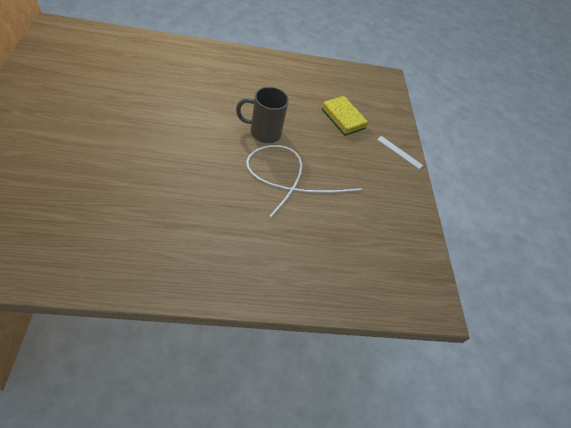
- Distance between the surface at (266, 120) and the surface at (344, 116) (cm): 21.8 centimetres
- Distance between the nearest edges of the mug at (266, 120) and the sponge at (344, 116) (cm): 13.3 centimetres
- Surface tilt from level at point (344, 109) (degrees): 0 deg
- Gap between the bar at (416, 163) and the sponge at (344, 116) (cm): 4.1 centimetres
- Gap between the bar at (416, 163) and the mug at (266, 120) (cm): 23.3 centimetres
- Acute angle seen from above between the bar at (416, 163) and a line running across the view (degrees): 42 deg
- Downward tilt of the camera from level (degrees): 54 deg
